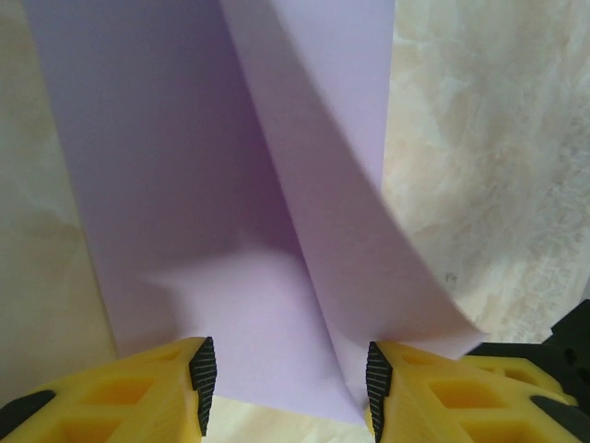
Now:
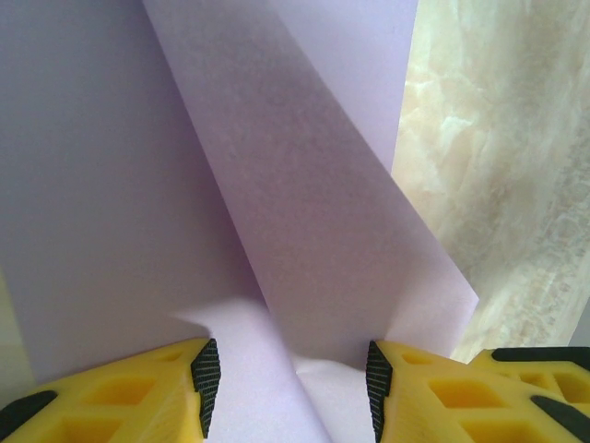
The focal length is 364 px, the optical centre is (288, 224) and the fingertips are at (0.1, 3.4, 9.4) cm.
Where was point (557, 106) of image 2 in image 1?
[547, 78]
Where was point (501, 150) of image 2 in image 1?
[496, 115]
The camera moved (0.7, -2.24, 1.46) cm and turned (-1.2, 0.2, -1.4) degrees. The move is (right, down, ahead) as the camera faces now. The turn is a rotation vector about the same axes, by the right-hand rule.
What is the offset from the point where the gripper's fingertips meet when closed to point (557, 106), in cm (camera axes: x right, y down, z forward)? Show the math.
Match in image 1: (547, 78)
Lens distortion: small
Corrected for the turn = (547, 78) rotated by (1.2, -0.2, 1.4) degrees = (551, 76)
Disparity in y = 76 - 106 = -30 px
Pixels from centre = 76 - 224 = -148 px
Depth = (focal length * move down - pixels from centre * move ahead) / disparity = (364 * (-2.24) - (-148) * 1.46) / (-30) = (-815.36 - (-216.08)) / (-30) = -599.28 / (-30) = 20.0 cm
Right of the camera: about 15.0 cm
Down from the camera: about -6.6 cm
From the fingertips = (right, down, depth) - fingertips = (15.0, -6.6, 20.0) - (0.1, 3.4, 9.4) = (14.9, -10.0, 10.6) cm
Between the fingers? no
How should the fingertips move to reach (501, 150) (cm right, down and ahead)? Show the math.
Match in image 1: (496, 115)
Lens distortion: small
Corrected for the turn = (496, 115) rotated by (1.2, -0.2, 1.4) degrees = (498, 112)
Disparity in y = 112 - 150 = -38 px
Pixels from centre = 112 - 224 = -112 px
Depth = (focal length * move down - pixels from centre * move ahead) / disparity = (364 * (-2.24) - (-112) * 1.46) / (-38) = (-815.36 - (-163.52)) / (-38) = -651.84 / (-38) = 17.2 cm
Right of the camera = (x - centre x) * depth / focal length = (501 - 288) * 17.2 / 364 = 10.1 cm
Down from the camera = (y - centre y) * depth / focal length = (150 - 224) * 17.2 / 364 = -3.5 cm
From the fingertips = (right, down, depth) - fingertips = (10.1, -3.5, 17.2) - (0.1, 3.4, 9.4) = (10.0, -6.9, 7.8) cm
Between the fingers? no
